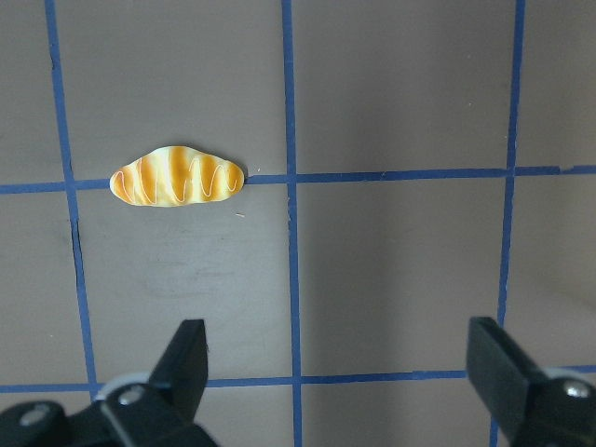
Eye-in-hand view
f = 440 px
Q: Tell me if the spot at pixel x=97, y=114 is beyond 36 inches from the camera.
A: no
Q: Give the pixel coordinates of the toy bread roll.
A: x=176, y=178
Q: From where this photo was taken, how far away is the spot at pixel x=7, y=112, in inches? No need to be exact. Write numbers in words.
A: eighteen inches
